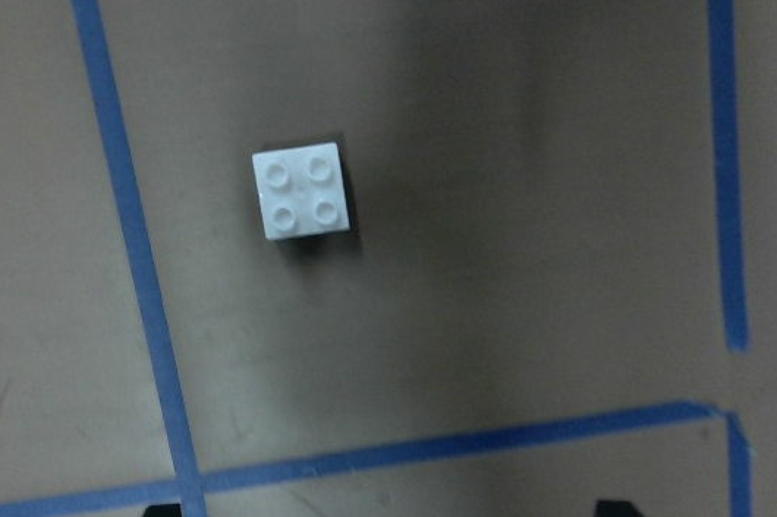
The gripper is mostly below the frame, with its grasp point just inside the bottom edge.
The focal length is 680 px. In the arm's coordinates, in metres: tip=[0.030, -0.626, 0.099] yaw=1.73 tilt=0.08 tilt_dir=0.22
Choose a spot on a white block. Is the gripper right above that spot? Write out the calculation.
White block: at (301, 191)
Going straight down, the gripper lands at: (368, 349)
Offset right in the picture: about -0.026 m
Offset up in the picture: about 0.066 m
Picture right, in the arm's axes = (cos(yaw), sin(yaw)) = (cos(1.73), sin(1.73)) = (-0.159, 0.987)
Picture up, in the arm's axes = (-sin(yaw), cos(yaw)) = (-0.987, -0.159)
Move = offset right * picture right + offset up * picture up = -0.026 * (-0.159, 0.987) + 0.066 * (-0.987, -0.159) = (-0.061, -0.036) m
Target = tip + move = (0.030, -0.626) + (-0.061, -0.036) = (-0.031, -0.662) m
Length of the move = sqrt((-0.061)^2 + (-0.036)^2) = 0.071 m
Lined up (within 0.02 m)? 0.071 >= 0.02, so no
